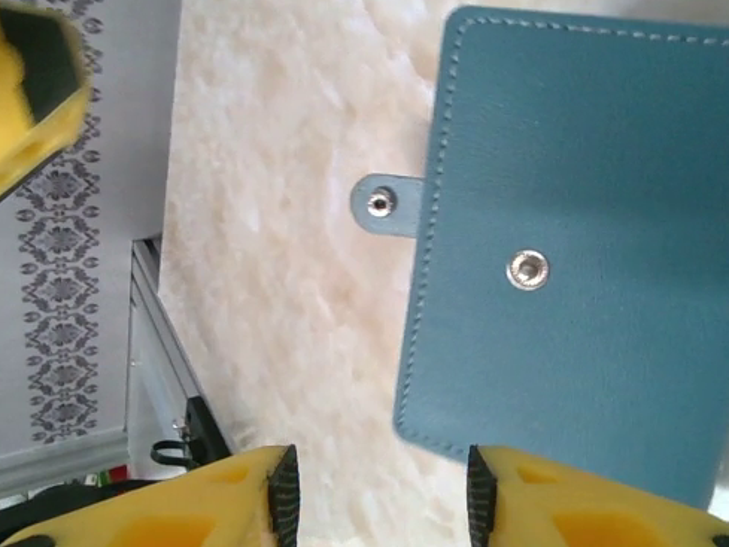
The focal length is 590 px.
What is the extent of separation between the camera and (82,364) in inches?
26.60

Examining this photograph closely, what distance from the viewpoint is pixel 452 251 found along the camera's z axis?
0.434 ft

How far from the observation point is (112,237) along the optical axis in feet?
1.974

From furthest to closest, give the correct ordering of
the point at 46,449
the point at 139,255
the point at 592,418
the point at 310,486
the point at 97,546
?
the point at 46,449, the point at 139,255, the point at 310,486, the point at 592,418, the point at 97,546

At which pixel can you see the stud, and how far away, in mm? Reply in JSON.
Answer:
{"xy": [528, 270], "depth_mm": 125}

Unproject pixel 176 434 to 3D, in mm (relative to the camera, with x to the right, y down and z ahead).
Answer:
(-169, 145, 536)

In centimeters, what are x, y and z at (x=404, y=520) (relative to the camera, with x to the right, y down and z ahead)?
(1.7, 10.7, 25.5)

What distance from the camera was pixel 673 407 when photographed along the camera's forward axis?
0.121 meters

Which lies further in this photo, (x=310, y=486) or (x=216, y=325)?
(x=216, y=325)

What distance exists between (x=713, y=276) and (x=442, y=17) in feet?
0.436

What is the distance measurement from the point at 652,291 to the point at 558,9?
0.090 m

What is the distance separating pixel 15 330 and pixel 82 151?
20.9 centimetres

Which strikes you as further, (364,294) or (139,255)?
(139,255)

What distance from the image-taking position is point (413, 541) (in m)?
0.252

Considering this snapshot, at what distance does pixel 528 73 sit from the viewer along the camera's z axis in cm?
11.4

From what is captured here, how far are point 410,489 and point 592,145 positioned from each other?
0.181 m

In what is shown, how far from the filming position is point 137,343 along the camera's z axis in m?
0.642

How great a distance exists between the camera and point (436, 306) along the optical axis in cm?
13.8
